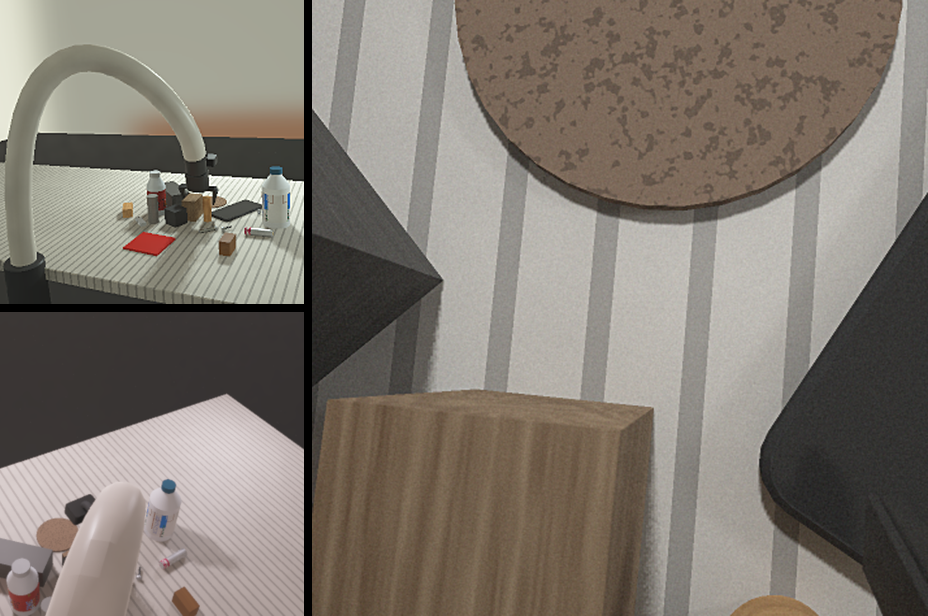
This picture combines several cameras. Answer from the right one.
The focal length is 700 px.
What's the spatial distance between pixel (x=604, y=463) and the block located at (x=477, y=509)? Report lengths in cm. Number only. 1.6
Is the camera more than 30 centimetres away from pixel (x=607, y=300)? No
Which is nearer to us in this shot, pixel (x=694, y=339) or pixel (x=604, y=463)? pixel (x=604, y=463)
How far from the camera would you say the block located at (x=477, y=509) is? Report lengths in cm. Number only. 8.3
between pixel (x=408, y=498) and pixel (x=891, y=304) which is further from camera pixel (x=891, y=304)
Guess how far pixel (x=793, y=224) is from the lens. Report lengths in cm. Number only. 13.7
How far is it from pixel (x=408, y=498) over to pixel (x=891, y=304)? Report lengths in cm. Number only. 8.8
How far from the camera would you say pixel (x=874, y=110) is? Report lengths in cm. Number only. 13.7
